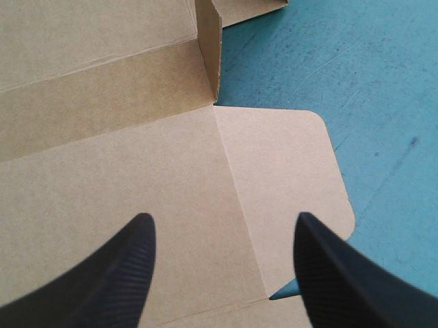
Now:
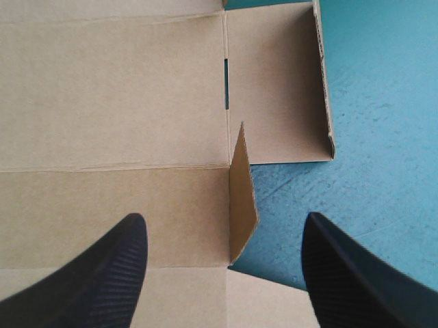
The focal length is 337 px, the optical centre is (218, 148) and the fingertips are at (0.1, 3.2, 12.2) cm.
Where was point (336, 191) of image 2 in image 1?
[297, 33]
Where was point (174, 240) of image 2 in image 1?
[161, 100]
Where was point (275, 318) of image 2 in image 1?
[266, 136]
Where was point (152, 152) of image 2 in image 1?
[124, 43]
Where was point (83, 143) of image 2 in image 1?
[58, 52]
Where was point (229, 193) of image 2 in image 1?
[201, 55]
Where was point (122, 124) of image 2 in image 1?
[89, 27]
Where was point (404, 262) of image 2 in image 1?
[370, 72]
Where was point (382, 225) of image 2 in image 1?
[344, 49]
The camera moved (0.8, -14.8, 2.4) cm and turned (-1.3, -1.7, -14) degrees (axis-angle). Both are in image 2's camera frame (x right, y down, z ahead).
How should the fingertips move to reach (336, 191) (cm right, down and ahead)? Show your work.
Same point in image 1: (297, 33)
Lens distortion: small
With the camera's turn undone = (297, 33) rotated by (1.3, 1.7, 14) degrees = (335, 48)
Disparity in y = 48 - 191 = -143 px
Pixels from centre = 48 - 148 = -100 px
Depth = (focal length × move down - pixels from centre × move ahead) / disparity = (337 × (-14.8) - (-100) × 2.4) / (-143) = (-4987.6 - (-240)) / (-143) = -4747.6 / (-143) = 33.2 cm
Right of the camera = (x - centre x) × depth / focal length = (336 - 218) × 33.2 / 337 = 11.6 cm
Down from the camera = (y - centre y) × depth / focal length = (191 - 148) × 33.2 / 337 = 4.2 cm
From the fingertips = (right, down, depth) - fingertips = (11.6, 4.2, 33.2) - (0.1, 3.2, 12.2) = (11.5, 1.0, 21.0) cm
Would the fingertips close on that exact spot? no
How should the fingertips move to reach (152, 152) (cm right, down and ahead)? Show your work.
Same point in image 1: (124, 43)
Lens distortion: small
With the camera's turn undone = (124, 43) rotated by (1.3, 1.7, 14) degrees = (163, 17)
Disparity in y = 17 - 152 = -135 px
Pixels from centre = 17 - 148 = -131 px
Depth = (focal length × move down - pixels from centre × move ahead) / disparity = (337 × (-14.8) - (-131) × 2.4) / (-135) = (-4987.6 - (-314.4)) / (-135) = -4673.2 / (-135) = 34.6 cm
Right of the camera = (x - centre x) × depth / focal length = (152 - 218) × 34.6 / 337 = -6.8 cm
Down from the camera = (y - centre y) × depth / focal length = (152 - 148) × 34.6 / 337 = 0.4 cm
From the fingertips = (right, down, depth) - fingertips = (-6.8, 0.4, 34.6) - (0.1, 3.2, 12.2) = (-6.9, -2.8, 22.4) cm
Would the fingertips close on that exact spot? no
